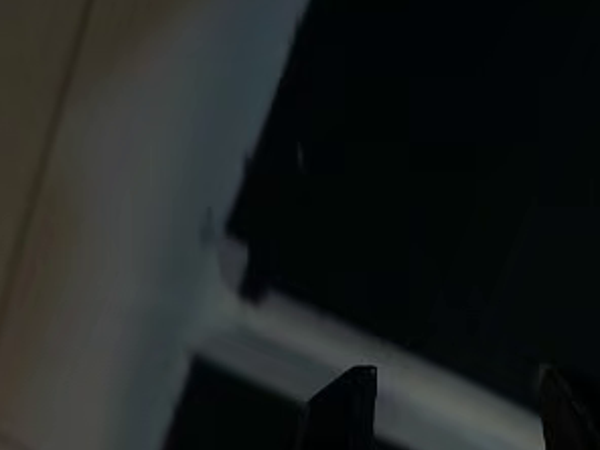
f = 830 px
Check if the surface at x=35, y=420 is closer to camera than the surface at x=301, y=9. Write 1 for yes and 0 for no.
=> 0
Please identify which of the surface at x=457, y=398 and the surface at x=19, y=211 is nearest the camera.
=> The surface at x=457, y=398
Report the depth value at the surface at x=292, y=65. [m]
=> Around 0.611 m
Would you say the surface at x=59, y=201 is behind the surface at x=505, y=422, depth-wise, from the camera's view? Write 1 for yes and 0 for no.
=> 1
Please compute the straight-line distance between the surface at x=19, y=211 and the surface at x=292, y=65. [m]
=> Around 0.321 m
